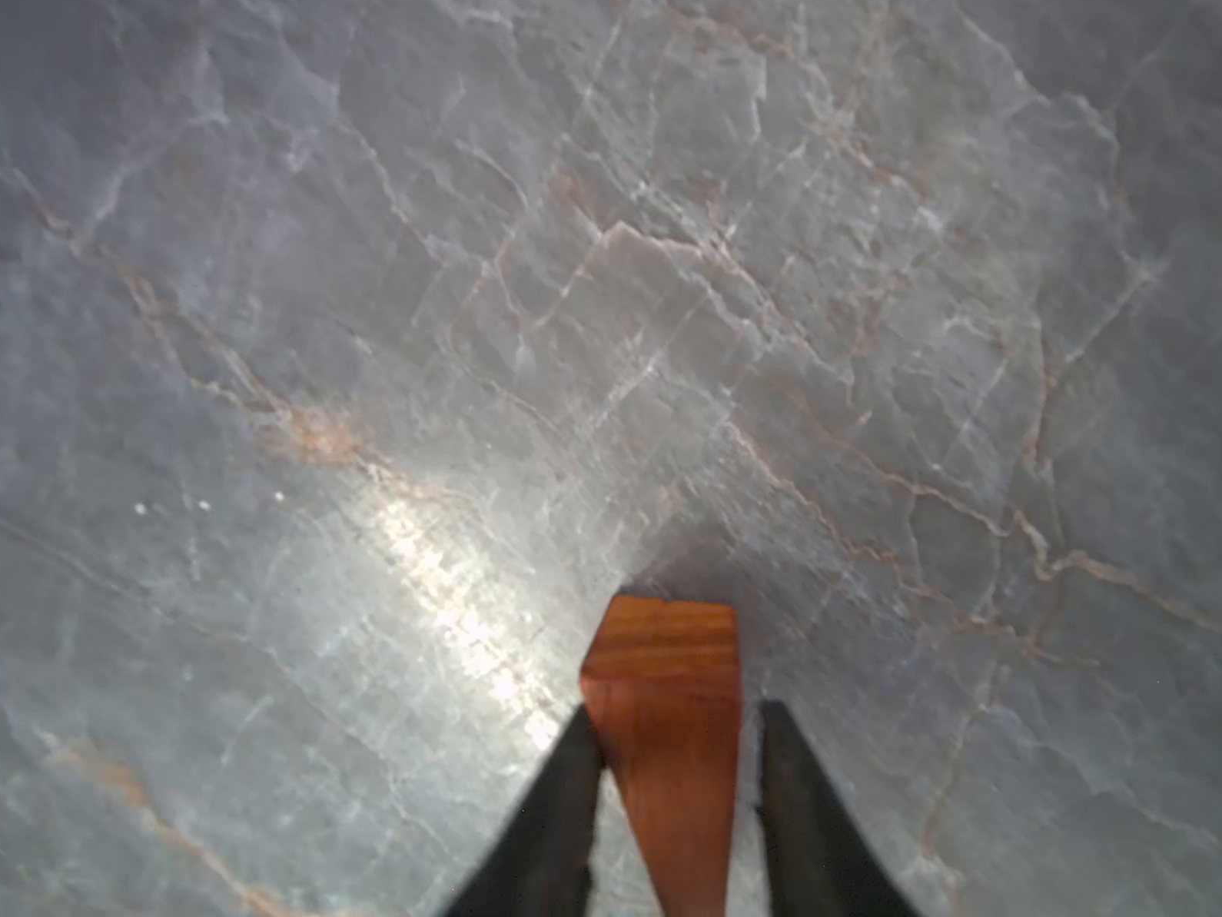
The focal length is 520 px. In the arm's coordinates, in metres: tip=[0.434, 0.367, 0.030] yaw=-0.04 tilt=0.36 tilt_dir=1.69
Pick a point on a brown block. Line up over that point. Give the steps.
Brown block: pixel (663, 675)
Where the gripper would land: (673, 742)
Gap right in the picture ~ -0.002 m
Gap up in the picture ~ 0.017 m
Picture right, in the arm's axes = (cos(yaw), sin(yaw)) = (cos(-0.04), sin(-0.04)) = (0.999, -0.040)
Picture up, in the arm's axes = (-sin(yaw), cos(yaw)) = (0.040, 0.999)
Move = gap right * picture right + gap up * picture up = -0.002 * (0.999, -0.040) + 0.017 * (0.040, 0.999) = (-0.001, 0.017) m
Target = tip + move = (0.434, 0.367) + (-0.001, 0.017) = (0.433, 0.384) m
Distance to move = sqrt((-0.001)**2 + 0.017**2) = 0.017 m
Lined up before the move (within 0.02 m)? 0.017 < 0.02, so yes
